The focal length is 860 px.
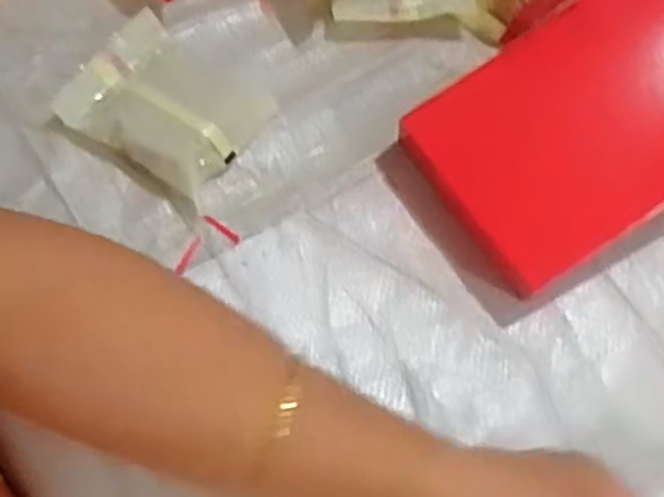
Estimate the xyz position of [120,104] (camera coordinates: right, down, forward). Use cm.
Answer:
(-13.5, -9.2, 53.4)

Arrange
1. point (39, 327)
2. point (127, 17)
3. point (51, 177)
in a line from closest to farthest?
point (39, 327) < point (51, 177) < point (127, 17)

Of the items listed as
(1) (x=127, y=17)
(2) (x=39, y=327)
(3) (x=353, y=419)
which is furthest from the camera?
(1) (x=127, y=17)

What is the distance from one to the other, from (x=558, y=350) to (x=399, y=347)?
0.093 meters

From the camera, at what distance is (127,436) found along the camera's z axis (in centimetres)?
35.2

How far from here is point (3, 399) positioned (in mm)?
338

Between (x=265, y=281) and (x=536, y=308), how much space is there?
0.537 feet

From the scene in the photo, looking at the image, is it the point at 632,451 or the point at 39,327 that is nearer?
the point at 39,327

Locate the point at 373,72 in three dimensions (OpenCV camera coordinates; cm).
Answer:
(2.7, -12.2, 59.7)

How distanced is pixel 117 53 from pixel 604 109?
313mm

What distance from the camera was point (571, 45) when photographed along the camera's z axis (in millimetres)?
544

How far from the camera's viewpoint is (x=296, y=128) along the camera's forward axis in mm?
574

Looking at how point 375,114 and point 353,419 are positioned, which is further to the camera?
point 375,114

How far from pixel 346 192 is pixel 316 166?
2.7 cm

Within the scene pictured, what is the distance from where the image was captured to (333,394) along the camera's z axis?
0.386 metres

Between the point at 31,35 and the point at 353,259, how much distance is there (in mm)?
274

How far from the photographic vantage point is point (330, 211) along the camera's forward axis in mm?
552

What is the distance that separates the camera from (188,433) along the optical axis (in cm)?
35.1

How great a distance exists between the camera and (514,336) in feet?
1.765

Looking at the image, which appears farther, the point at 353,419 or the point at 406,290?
the point at 406,290

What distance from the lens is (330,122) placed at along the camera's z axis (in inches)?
22.82

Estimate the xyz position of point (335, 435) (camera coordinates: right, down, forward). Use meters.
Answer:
(0.000, 0.077, 0.368)

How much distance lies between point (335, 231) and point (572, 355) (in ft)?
0.509
